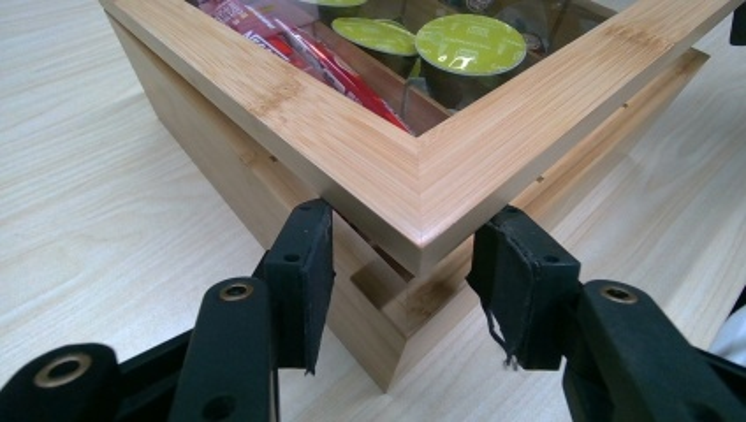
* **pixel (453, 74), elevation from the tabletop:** 0.079 metres.
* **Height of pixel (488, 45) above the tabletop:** 0.083 metres.
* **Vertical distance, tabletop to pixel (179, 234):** 0.000 metres.
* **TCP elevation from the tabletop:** 0.084 metres.
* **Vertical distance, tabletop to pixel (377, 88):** 0.070 metres.
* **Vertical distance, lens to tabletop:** 0.177 metres.
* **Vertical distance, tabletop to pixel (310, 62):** 0.075 metres.
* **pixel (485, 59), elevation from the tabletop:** 0.082 metres.
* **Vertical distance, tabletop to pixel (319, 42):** 0.075 metres.
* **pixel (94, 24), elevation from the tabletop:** 0.000 metres.
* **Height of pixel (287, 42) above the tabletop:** 0.079 metres.
